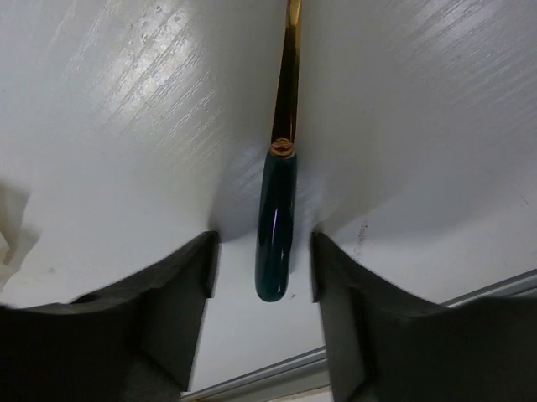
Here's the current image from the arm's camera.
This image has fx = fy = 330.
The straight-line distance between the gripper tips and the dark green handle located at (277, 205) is 3.3 cm.
